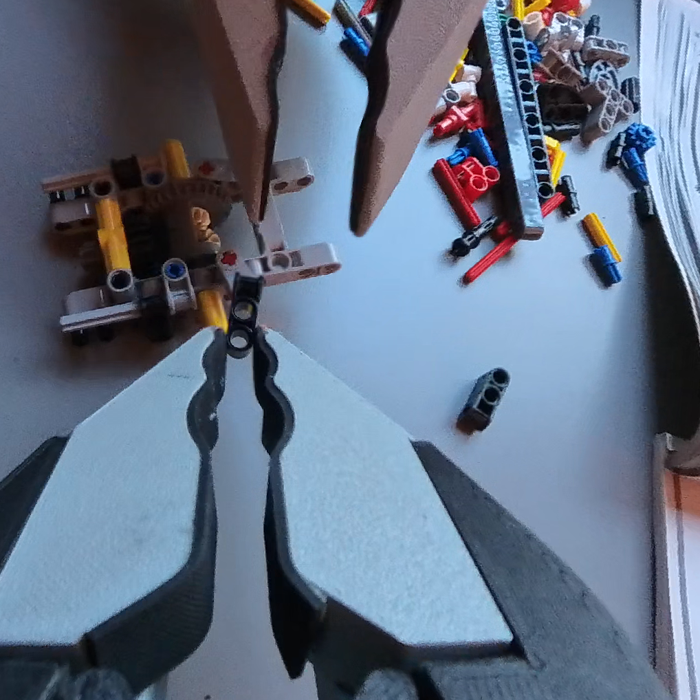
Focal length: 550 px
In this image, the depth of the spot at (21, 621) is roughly 0.057 m.
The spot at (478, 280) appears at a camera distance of 0.228 m.
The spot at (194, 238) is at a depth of 0.163 m.
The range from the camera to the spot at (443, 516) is 0.084 m.
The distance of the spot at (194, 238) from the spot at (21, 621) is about 0.125 m.
